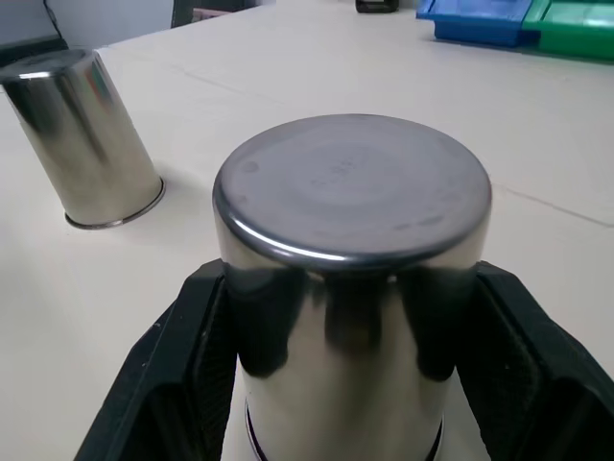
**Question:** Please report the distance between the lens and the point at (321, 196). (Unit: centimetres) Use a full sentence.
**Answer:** In this image, the depth of the point at (321, 196) is roughly 6.7 cm.

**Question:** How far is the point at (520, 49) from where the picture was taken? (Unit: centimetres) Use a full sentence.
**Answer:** The camera is separated from the point at (520, 49) by 37.6 cm.

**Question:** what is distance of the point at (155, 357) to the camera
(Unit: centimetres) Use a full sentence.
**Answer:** The range from the camera to the point at (155, 357) is 6.0 cm.

